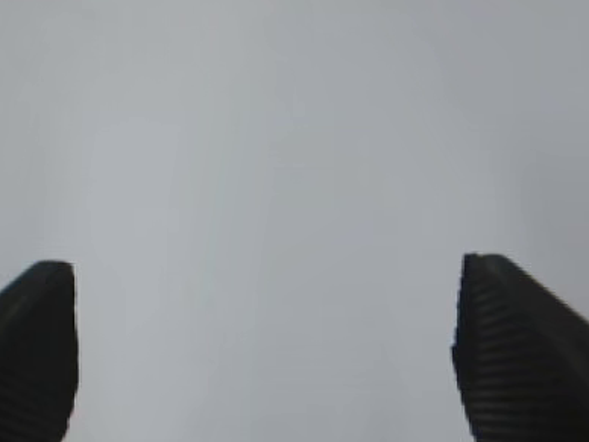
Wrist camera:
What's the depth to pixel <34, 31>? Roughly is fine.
45cm
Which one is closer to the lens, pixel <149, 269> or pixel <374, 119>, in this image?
Pixel <149, 269>
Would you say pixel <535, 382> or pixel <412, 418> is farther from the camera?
Pixel <412, 418>
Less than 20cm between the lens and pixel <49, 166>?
Nope
